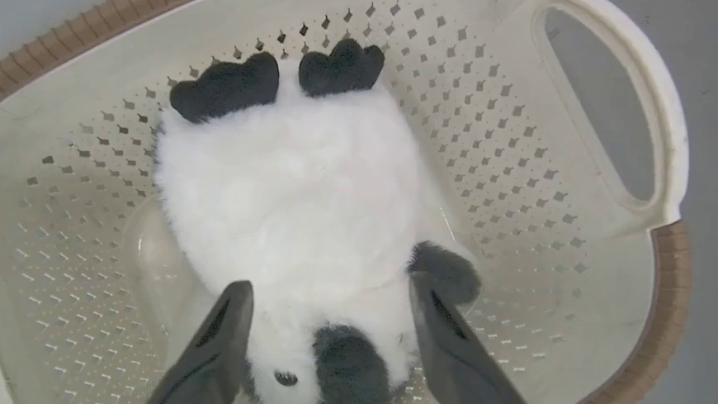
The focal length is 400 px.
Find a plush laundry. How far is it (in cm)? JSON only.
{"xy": [290, 186], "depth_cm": 19.5}
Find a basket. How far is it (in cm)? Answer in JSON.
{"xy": [670, 284], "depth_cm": 16.5}
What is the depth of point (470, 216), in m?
0.30
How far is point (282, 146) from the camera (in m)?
0.20
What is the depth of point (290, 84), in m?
0.20
